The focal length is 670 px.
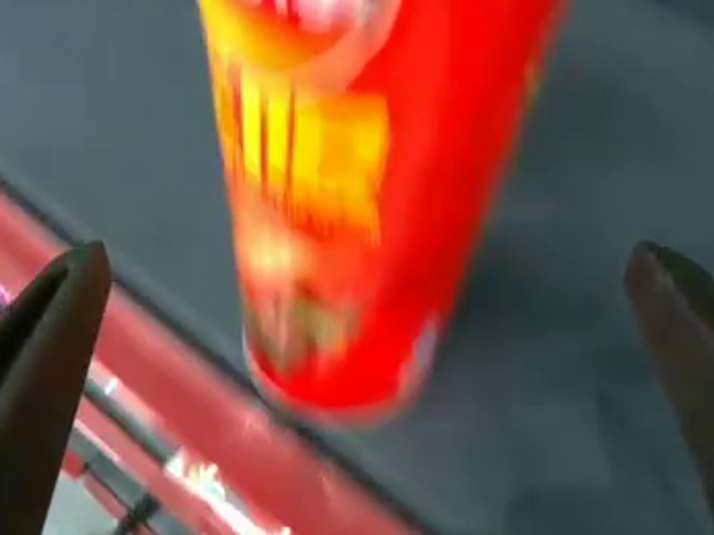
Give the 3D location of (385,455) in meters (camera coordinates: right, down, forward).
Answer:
(0.009, 0.060, 0.213)

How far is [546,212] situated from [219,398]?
149 mm

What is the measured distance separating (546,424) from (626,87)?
0.589 ft

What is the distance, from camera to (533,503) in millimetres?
210

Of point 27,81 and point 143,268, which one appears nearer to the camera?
point 143,268

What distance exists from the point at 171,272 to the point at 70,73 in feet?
0.41

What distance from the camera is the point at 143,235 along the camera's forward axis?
0.843ft

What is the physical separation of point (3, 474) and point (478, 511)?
0.518 feet

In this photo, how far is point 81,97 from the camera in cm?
29.9

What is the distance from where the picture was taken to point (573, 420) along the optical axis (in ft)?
0.75

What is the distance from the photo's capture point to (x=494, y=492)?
21.0cm

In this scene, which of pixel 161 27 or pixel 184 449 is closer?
pixel 184 449

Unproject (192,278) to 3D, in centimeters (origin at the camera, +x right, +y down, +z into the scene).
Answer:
(-6.0, 0.5, 24.7)

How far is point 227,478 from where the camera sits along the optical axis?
21.6cm

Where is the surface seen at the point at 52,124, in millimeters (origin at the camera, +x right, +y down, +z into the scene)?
(-131, -62, 288)

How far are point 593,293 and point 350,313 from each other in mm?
128

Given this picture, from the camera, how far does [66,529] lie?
102.0 cm

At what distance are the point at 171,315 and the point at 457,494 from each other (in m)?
0.11

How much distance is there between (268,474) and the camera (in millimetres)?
213

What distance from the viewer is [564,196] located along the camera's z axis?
28.5 centimetres

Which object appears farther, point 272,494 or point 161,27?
point 161,27
